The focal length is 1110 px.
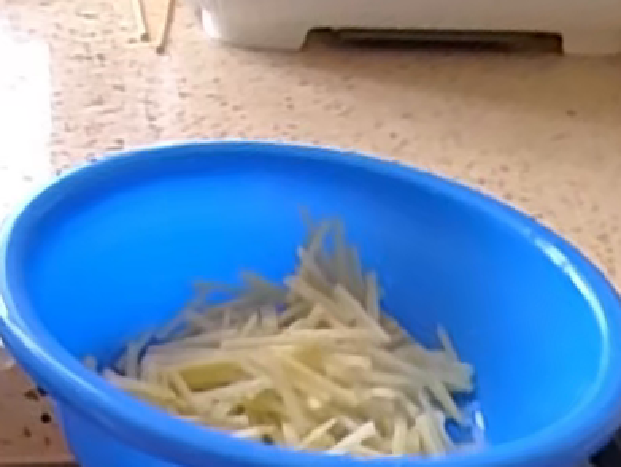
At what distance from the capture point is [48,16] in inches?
30.85

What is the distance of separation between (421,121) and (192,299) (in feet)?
0.925

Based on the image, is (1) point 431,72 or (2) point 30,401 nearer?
(2) point 30,401

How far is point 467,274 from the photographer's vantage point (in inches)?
16.46

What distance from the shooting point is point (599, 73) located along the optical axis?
0.767 meters

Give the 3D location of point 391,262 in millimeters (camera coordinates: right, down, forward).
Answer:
(31, 12, 435)

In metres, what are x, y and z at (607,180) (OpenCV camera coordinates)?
(0.156, -0.028, 0.606)

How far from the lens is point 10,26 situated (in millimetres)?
767

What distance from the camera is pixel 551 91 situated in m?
0.727

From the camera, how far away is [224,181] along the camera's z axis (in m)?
0.423

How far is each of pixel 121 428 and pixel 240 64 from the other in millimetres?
486

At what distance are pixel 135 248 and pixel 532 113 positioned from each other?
0.352 m

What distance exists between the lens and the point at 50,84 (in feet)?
2.146

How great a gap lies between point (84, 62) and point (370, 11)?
0.716 feet

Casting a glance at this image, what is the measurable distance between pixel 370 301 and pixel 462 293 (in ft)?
0.116

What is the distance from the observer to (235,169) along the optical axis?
42.5 centimetres

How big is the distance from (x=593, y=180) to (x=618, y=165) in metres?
0.031

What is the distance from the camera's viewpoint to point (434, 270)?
42.5 centimetres

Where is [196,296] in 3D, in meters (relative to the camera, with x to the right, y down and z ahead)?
(-0.044, 0.024, 0.426)
